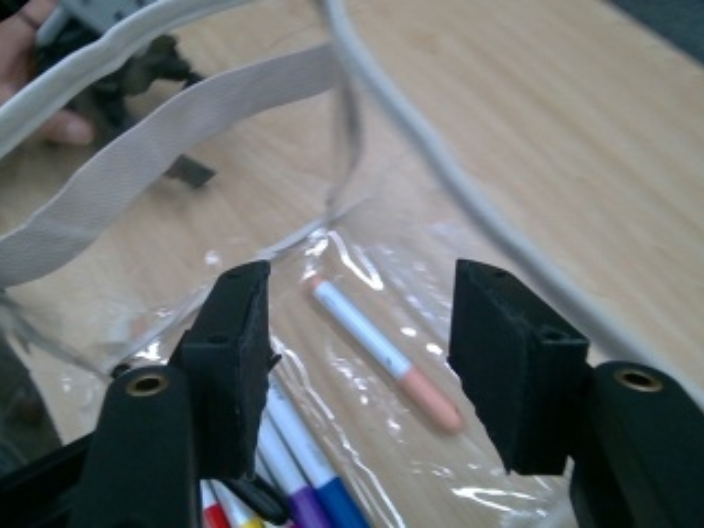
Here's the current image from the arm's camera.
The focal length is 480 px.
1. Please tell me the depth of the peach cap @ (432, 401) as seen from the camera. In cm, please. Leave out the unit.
30.7
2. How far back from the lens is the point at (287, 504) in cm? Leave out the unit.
26.3
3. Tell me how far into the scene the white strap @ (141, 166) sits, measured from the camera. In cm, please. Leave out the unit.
20.3
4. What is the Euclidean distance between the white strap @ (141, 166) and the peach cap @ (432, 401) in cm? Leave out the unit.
21.9
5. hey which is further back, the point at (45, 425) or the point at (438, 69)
point at (438, 69)
